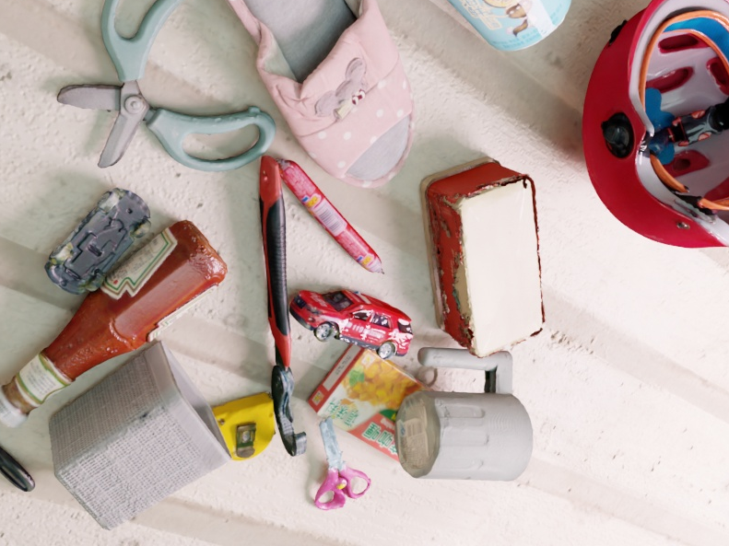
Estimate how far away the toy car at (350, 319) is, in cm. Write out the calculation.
Edge pixels: (289, 302), (412, 336)
Physical size: about 11.4 cm
Size in pixels = sqrt((412 - 289)^2 + (336 - 302)^2) = 128 px
Focal length: about 850 px
Distance = focal length * physical size / size in pixels = 850 * 11.4 / 128 = 75.7 cm
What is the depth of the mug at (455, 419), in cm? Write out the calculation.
Edge pixels: (395, 426), (532, 427)
Physical size: about 12.9 cm
Size in pixels = sqrt((532 - 395)^2 + (427 - 426)^2) = 137 px
Distance = focal length * physical size / size in pixels = 850 * 12.9 / 137 = 80.0 cm
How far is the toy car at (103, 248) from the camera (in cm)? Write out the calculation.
Edge pixels: (140, 196), (59, 286)
Physical size: about 9.2 cm
Size in pixels = sqrt((140 - 59)^2 + (286 - 196)^2) = 121 px
Distance = focal length * physical size / size in pixels = 850 * 9.2 / 121 = 64.6 cm
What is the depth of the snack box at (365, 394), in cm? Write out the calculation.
Edge pixels: (307, 402), (396, 451)
Physical size: about 9.9 cm
Size in pixels = sqrt((396 - 307)^2 + (451 - 402)^2) = 102 px
Distance = focal length * physical size / size in pixels = 850 * 9.9 / 102 = 82.5 cm
